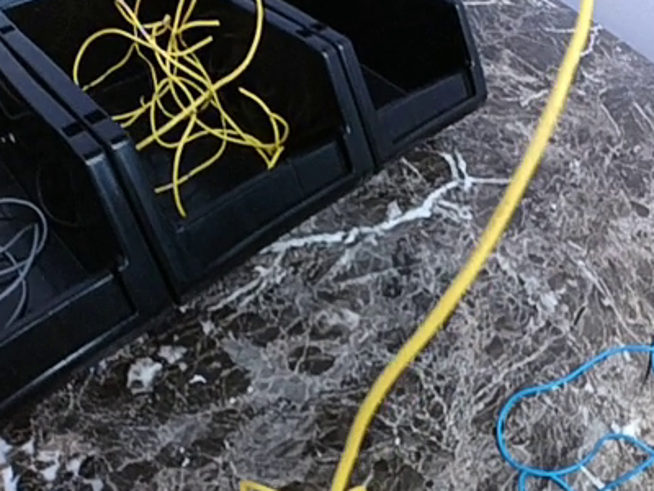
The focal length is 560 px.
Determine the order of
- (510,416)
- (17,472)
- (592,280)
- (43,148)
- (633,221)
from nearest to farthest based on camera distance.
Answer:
(17,472)
(43,148)
(510,416)
(592,280)
(633,221)

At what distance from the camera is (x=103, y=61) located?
301 millimetres

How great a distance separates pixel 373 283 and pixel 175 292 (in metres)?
0.10

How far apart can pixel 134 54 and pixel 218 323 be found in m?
0.18

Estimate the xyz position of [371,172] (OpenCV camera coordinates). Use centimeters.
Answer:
(2.2, -3.5, 27.2)

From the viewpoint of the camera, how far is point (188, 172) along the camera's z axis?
283 millimetres

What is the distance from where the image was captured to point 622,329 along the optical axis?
0.28m

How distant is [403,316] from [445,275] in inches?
1.43

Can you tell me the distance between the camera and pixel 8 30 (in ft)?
0.73

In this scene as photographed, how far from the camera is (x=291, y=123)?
282 millimetres

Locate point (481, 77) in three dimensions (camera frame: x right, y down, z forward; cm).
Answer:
(9.8, -10.5, 33.4)

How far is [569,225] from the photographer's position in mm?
321

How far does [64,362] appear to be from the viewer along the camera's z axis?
17.7 cm

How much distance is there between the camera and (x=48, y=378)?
0.570ft

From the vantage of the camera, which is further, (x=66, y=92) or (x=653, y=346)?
(x=653, y=346)

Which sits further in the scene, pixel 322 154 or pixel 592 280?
pixel 592 280

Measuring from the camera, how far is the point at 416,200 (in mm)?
309

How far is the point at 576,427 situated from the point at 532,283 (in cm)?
8.2

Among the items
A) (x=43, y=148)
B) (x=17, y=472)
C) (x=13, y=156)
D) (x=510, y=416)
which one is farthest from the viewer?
(x=13, y=156)

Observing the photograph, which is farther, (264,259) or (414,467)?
(264,259)

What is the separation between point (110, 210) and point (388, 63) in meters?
0.25

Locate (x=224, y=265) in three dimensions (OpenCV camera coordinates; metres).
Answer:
(-0.040, 0.008, 0.220)

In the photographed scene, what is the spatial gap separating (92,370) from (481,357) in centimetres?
17.1
